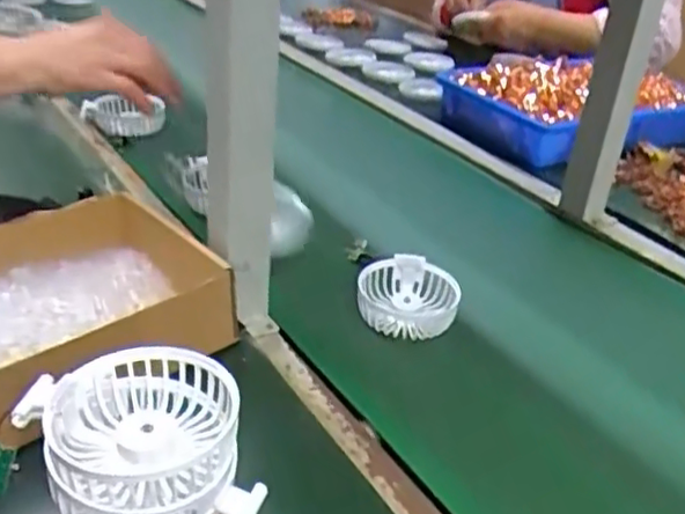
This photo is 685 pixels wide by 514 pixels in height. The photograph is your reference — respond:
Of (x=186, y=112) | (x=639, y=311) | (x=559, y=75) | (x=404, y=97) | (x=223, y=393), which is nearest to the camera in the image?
(x=223, y=393)

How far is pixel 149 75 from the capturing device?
2.366 ft

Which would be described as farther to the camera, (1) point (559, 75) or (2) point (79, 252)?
(1) point (559, 75)

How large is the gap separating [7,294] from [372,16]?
1051 millimetres

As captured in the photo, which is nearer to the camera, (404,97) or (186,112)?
(186,112)

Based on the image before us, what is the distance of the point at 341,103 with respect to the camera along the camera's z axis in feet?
3.540

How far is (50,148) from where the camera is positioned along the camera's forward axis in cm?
83.9

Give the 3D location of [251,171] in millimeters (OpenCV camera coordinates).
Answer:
(-70, -66, 570)

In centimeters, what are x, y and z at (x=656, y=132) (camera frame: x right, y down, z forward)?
(42.1, -16.7, 98.1)

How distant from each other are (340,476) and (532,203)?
0.497 metres

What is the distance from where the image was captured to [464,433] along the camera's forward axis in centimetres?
60.7

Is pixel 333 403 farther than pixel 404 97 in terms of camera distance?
No

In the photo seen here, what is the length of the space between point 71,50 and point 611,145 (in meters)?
0.547

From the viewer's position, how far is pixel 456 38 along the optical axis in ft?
4.152

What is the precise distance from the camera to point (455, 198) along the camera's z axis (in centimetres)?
99.2

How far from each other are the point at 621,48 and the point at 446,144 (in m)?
0.283

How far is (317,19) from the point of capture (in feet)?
4.609

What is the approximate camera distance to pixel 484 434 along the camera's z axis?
0.607m

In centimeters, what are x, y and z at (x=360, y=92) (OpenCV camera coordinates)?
(2.6, -23.7, 105.5)

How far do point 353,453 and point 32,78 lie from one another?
17.44 inches

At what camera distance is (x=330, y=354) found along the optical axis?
637 mm

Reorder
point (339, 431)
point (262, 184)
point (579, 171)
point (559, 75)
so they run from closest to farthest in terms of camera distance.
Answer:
1. point (339, 431)
2. point (262, 184)
3. point (579, 171)
4. point (559, 75)

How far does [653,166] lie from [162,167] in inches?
23.82
